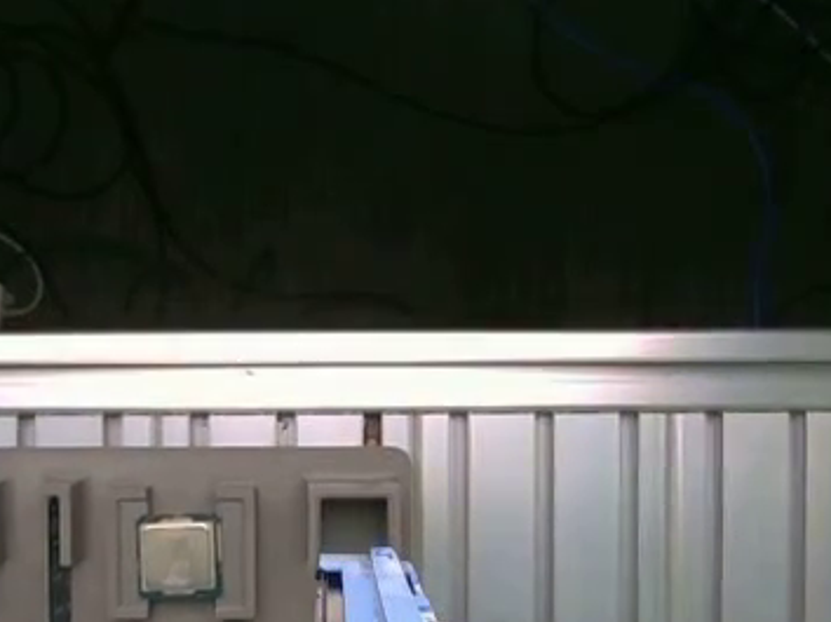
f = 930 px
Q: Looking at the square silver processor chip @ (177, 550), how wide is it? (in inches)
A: 1.4 inches.
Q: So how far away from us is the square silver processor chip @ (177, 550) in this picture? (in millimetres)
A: 409 millimetres.
